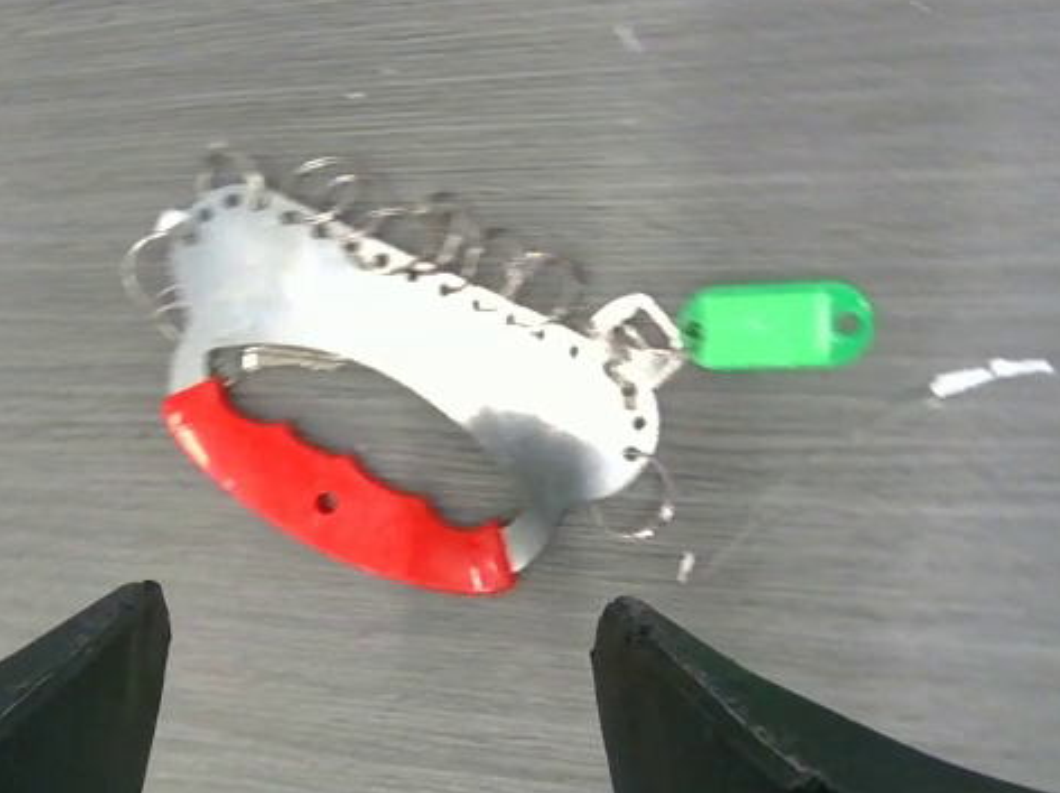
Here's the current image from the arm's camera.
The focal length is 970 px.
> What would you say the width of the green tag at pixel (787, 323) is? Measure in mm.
22
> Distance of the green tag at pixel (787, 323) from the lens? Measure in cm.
25.3
